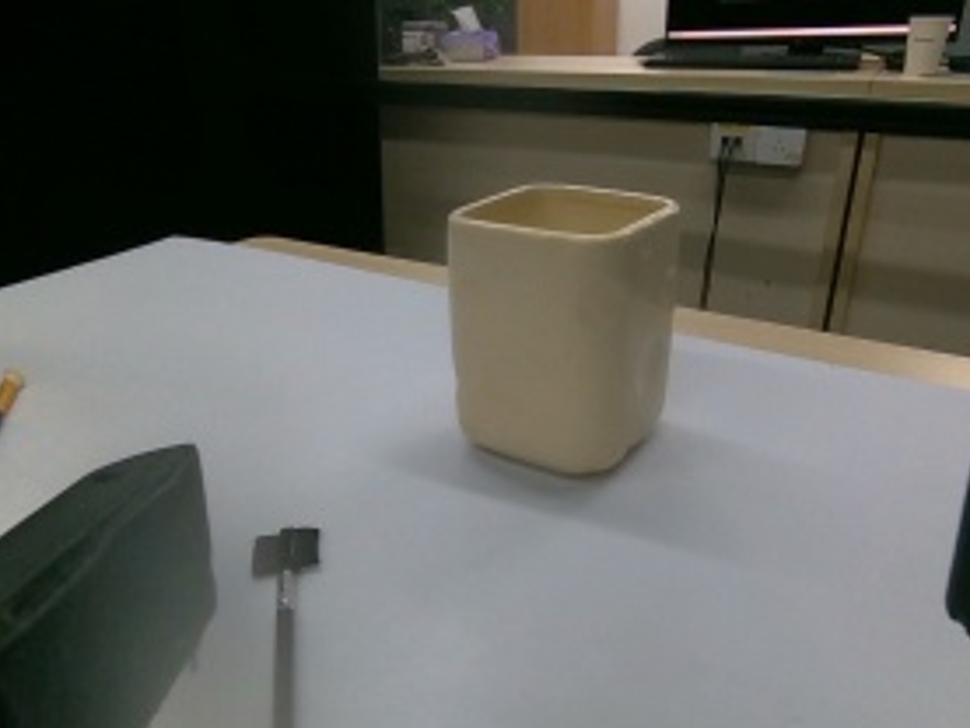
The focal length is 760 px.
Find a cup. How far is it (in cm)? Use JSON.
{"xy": [565, 327], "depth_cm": 30.0}
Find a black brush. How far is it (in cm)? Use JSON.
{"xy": [285, 684], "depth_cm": 23.8}
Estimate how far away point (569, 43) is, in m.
2.10
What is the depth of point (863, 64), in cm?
148.5
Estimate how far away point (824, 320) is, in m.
1.50
